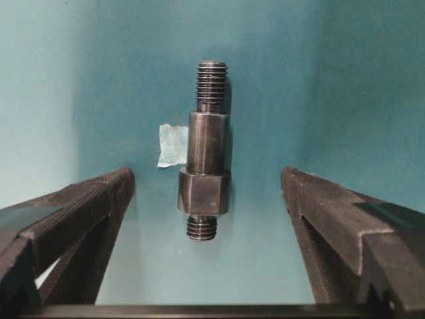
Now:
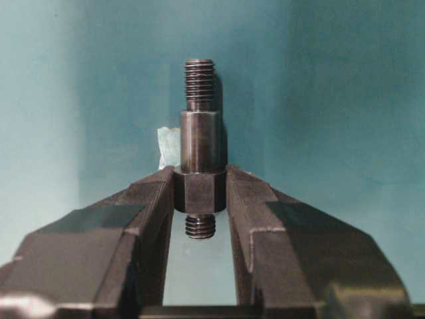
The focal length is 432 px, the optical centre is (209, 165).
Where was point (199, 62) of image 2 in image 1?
[213, 64]
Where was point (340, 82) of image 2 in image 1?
[344, 94]
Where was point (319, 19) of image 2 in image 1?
[330, 30]
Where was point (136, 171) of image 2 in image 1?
[134, 167]
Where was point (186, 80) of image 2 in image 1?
[199, 81]
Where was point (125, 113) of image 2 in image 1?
[128, 108]
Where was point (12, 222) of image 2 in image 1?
hidden
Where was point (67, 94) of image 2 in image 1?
[70, 83]
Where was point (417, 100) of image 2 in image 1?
[416, 117]
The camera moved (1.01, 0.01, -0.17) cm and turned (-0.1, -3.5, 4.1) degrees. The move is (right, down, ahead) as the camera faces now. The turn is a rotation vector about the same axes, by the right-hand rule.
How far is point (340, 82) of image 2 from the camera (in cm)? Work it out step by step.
Same point in image 1: (344, 94)
Lens distortion: small
With the camera's turn undone = (344, 94) rotated by (0.1, 3.5, -4.1) degrees = (368, 81)
Parallax in x = 368 - 340 = 28 px
Pixels from centre = 368 - 209 = 159 px
Depth = (focal length * move right - pixels from centre * move ahead) / parallax = (432 * 1.01 - 159 * (-0.17)) / 28 = (436.32 - (-27.03)) / 28 = 463.35 / 28 = 16.5 cm
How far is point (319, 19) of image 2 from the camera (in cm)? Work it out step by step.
Same point in image 1: (330, 30)
Lens distortion: small
With the camera's turn undone = (330, 30) rotated by (0.1, 3.5, -4.1) degrees = (349, 17)
Parallax in x = 349 - 319 = 30 px
Pixels from centre = 349 - 209 = 140 px
Depth = (focal length * move right - pixels from centre * move ahead) / parallax = (432 * 1.01 - 140 * (-0.17)) / 30 = (436.32 - (-23.8)) / 30 = 460.12 / 30 = 15.3 cm
